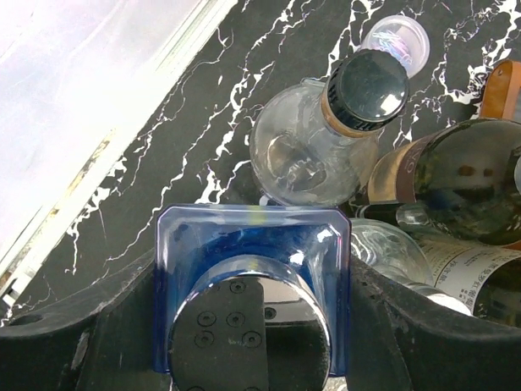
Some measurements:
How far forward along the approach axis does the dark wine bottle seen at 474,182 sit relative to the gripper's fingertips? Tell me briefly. Still 1.8 inches.
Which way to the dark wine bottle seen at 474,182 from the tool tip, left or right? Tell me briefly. Right for the dark wine bottle seen at 474,182.
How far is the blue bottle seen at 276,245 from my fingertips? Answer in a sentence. The blue bottle seen at 276,245 is 1.5 inches away.
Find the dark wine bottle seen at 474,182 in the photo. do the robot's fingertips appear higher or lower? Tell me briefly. In the photo, the robot's fingertips appear lower than the dark wine bottle seen at 474,182.
